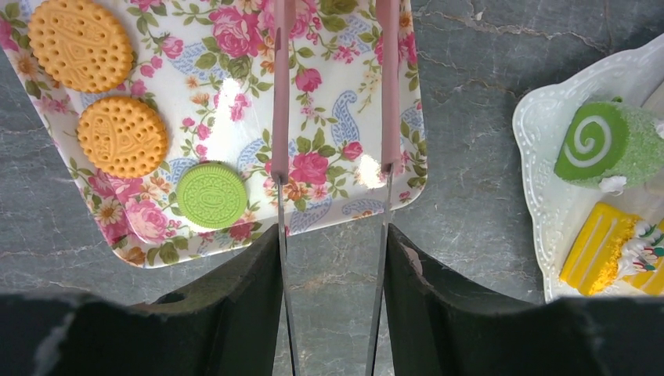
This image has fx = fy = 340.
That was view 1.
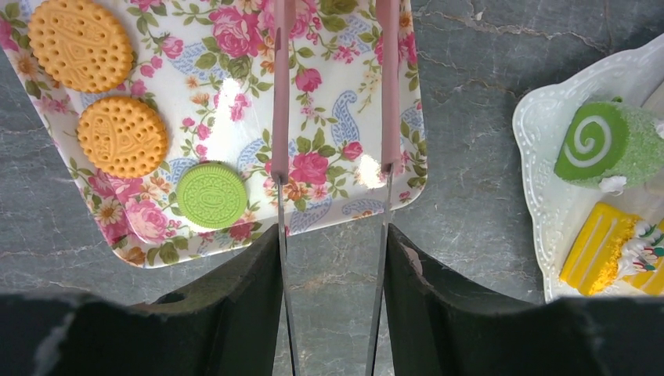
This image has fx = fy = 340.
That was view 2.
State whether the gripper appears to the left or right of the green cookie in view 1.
Right.

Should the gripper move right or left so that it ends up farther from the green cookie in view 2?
Right.

